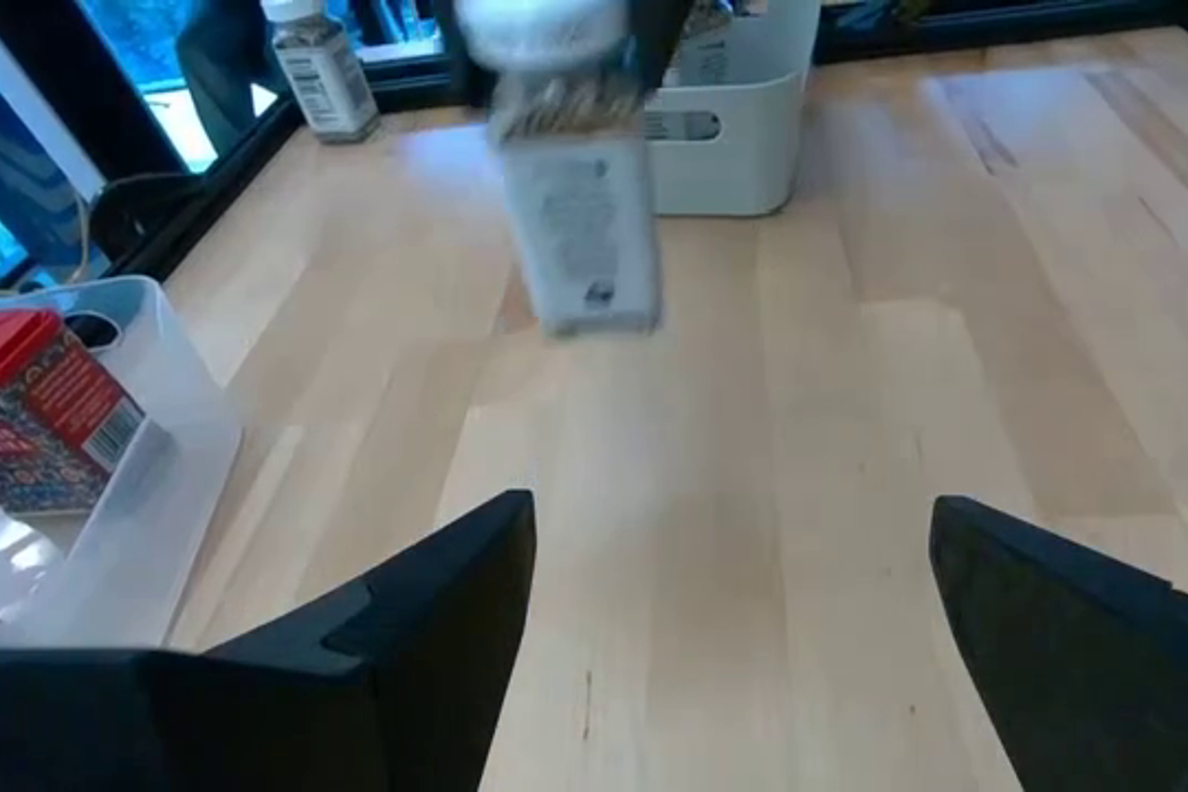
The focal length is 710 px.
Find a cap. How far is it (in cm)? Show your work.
Location: (524, 34)
Opposite edges: (465, 35), (625, 35)
Span in pixels = 625 − 465 = 160 px
Physical span ≈ 4.0 cm
Distance from the camera = focal length × physical span ÷ span in pixels = 710 × 4.0 ÷ 160 = 17.8 cm
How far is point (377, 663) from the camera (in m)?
0.060
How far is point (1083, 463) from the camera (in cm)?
27.1
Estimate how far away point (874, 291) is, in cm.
35.6
